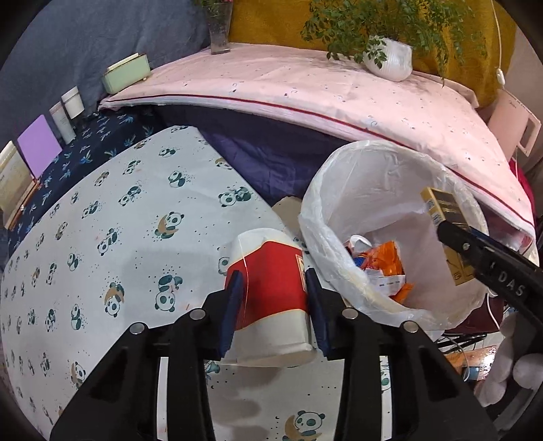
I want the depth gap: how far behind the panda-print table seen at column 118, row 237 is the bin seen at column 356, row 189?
Approx. 113mm.
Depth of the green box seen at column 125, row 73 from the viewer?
Approx. 480mm.
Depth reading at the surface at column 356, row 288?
Approx. 148mm.
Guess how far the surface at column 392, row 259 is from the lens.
Approx. 293mm.
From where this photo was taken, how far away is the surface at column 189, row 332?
Approx. 64mm.
